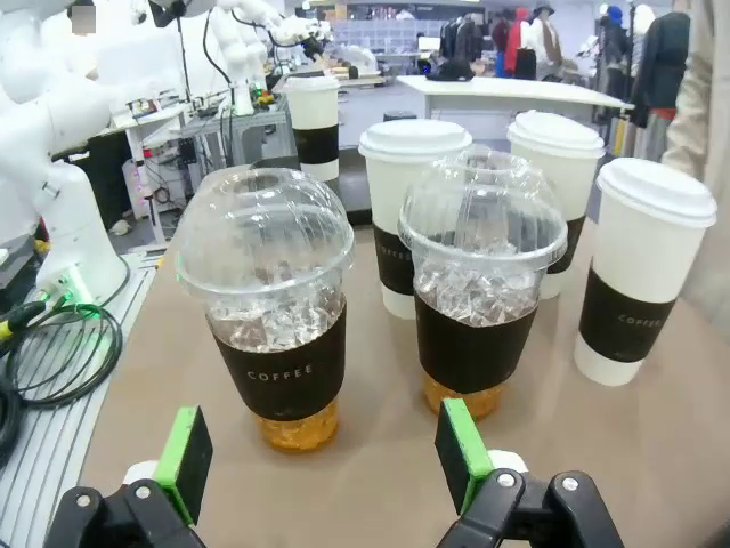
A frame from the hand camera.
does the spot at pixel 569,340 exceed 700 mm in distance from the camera No
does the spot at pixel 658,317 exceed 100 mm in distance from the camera Yes
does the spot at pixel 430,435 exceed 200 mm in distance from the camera Yes
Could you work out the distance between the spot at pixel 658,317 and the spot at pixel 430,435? 171 mm
